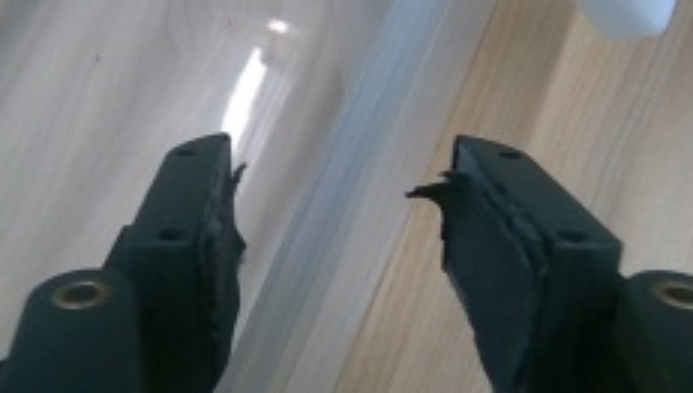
What's the depth of point (106, 178) in this frame (centimetres)? Answer in a sentence.
The depth is 19.8 cm.
What is the Euclidean distance between point (631, 76) and point (94, 250) (centimetres)? Tell me briefly.
Straight line: 16.6 cm.
which is nearer, point (121, 283) or point (115, 220)
Answer in a sentence.
Point (121, 283) is closer.
What's the z-distance of point (631, 76) from the camera (centimetres)? Tell me briefly.
Estimated at 19.5 cm.
Estimate the camera's range to point (94, 250). Measure in centimetres. Tell me briefly.
19.0 cm, roughly.
Tell me the distance between point (106, 178) and point (316, 55). Measure in centimetres. Tell me briefly.
Roughly 7.7 cm.
depth of point (316, 55)
Measure in centimetres. Tell me briefly.
About 20.8 cm.
